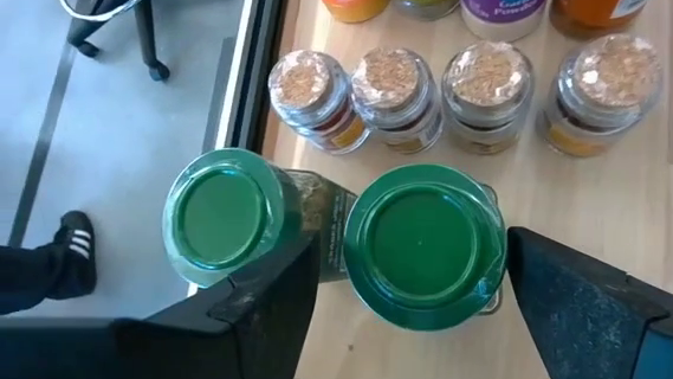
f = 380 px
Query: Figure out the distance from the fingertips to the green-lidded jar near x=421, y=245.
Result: 0.010 m
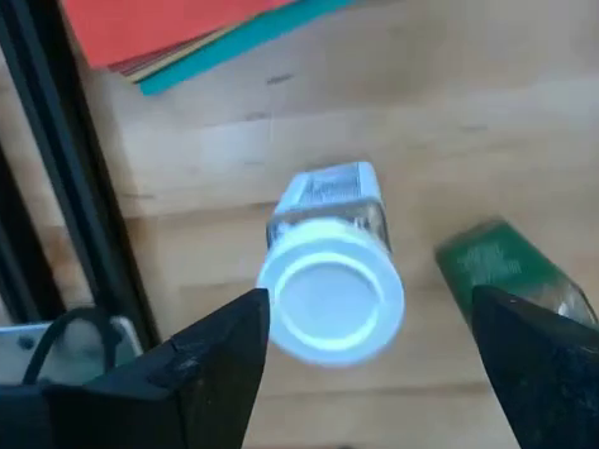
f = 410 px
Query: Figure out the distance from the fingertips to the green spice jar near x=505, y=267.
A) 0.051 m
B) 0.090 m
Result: B)
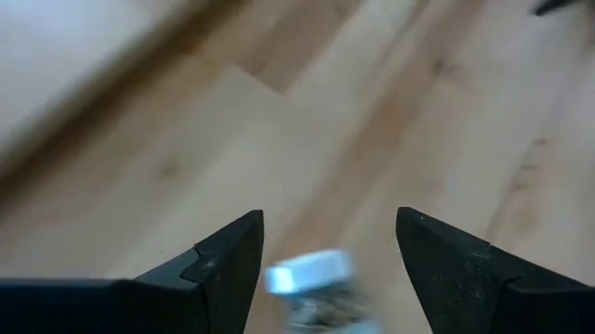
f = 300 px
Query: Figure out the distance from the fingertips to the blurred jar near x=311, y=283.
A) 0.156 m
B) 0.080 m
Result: B)
